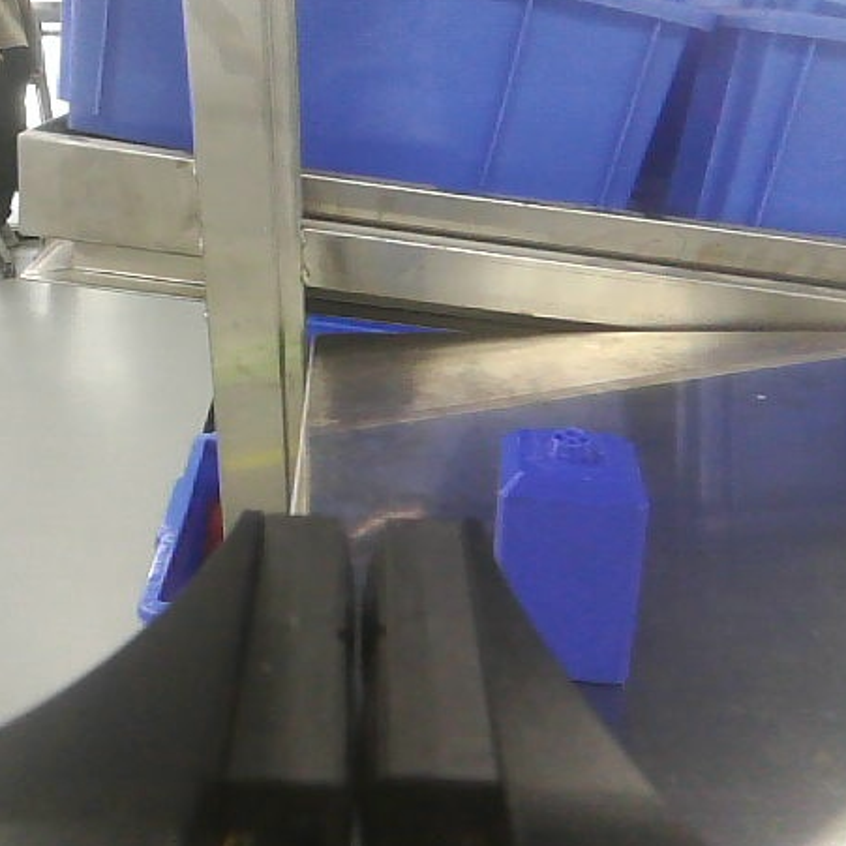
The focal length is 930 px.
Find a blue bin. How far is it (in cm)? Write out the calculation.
Pixel: (820, 124)
Edge pixels: (811, 233), (838, 20)
Size in the image = √((838 − 811)² + (233 − 20)²) = 215 px
Actual size ≈ 14.8 cm
Distance = focal length × actual size ÷ size in the image = 930 × 14.8 ÷ 215 = 64.0 cm
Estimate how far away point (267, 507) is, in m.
0.65
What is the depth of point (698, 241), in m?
0.66
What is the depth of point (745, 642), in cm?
33.2
